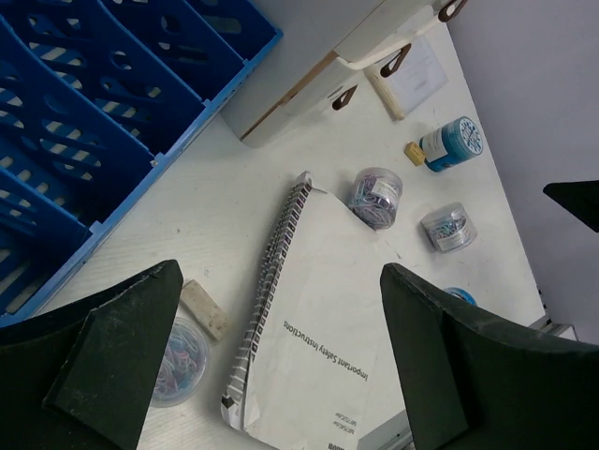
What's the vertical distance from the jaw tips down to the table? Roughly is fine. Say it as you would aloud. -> nineteen centimetres
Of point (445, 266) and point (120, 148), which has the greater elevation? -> point (120, 148)
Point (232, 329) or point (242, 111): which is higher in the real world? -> point (242, 111)
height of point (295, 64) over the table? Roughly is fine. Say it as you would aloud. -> twelve centimetres
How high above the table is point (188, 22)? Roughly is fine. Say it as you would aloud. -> twelve centimetres
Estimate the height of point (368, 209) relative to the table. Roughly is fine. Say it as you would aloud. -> three centimetres
